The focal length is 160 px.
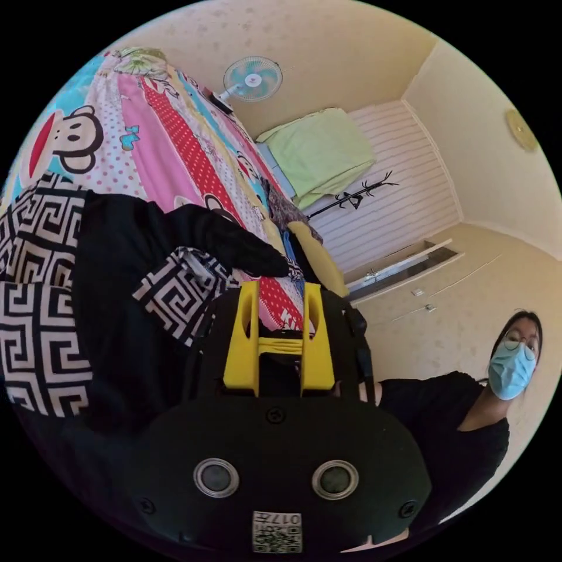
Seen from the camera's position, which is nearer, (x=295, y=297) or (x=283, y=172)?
(x=295, y=297)

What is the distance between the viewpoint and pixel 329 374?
0.064 meters

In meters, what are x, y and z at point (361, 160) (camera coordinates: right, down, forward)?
(0.916, -1.464, 1.460)

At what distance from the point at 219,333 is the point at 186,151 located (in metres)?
0.442

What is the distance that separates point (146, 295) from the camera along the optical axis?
0.447 ft

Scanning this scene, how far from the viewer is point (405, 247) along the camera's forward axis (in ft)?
6.733

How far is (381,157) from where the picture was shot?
59.49 inches

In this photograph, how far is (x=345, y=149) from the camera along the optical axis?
4.592 feet

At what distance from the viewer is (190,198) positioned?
0.859 feet

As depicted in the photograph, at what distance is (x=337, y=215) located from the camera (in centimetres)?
203.8

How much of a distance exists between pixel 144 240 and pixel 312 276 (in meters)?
0.556

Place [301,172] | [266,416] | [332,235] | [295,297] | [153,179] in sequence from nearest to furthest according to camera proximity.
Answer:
[266,416]
[153,179]
[295,297]
[301,172]
[332,235]

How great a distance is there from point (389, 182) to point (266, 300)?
239.4 centimetres

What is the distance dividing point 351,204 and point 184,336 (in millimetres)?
2321

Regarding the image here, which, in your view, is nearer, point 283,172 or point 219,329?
point 219,329

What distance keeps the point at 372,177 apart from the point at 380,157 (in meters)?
0.313

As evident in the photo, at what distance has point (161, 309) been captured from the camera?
14.8cm

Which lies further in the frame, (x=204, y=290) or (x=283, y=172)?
(x=283, y=172)

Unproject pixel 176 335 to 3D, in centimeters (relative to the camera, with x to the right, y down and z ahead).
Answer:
(-11.4, 5.3, 15.1)

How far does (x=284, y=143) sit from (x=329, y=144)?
49.8 centimetres

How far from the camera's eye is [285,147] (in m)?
1.434

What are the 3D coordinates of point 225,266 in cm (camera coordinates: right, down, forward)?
(-9.3, -3.2, 25.7)

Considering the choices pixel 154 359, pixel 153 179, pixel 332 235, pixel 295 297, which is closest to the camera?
pixel 154 359
